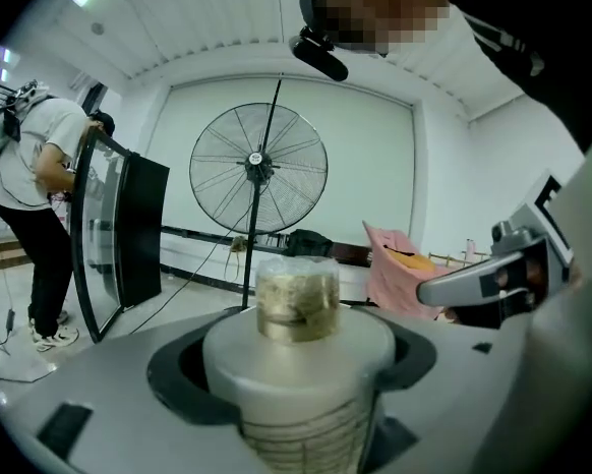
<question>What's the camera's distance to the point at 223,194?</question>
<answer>Maybe 2.6 ft.</answer>
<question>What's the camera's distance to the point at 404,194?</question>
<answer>Maybe 5.3 ft.</answer>
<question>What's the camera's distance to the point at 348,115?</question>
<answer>Maybe 4.9 ft.</answer>
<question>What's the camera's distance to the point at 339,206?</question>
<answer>Maybe 5.3 ft.</answer>
